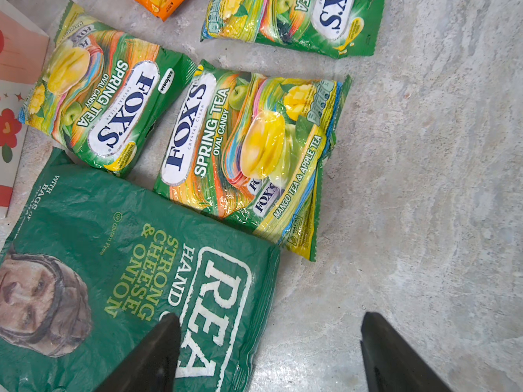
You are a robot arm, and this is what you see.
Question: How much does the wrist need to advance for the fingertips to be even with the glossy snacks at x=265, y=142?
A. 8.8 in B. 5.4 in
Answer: B

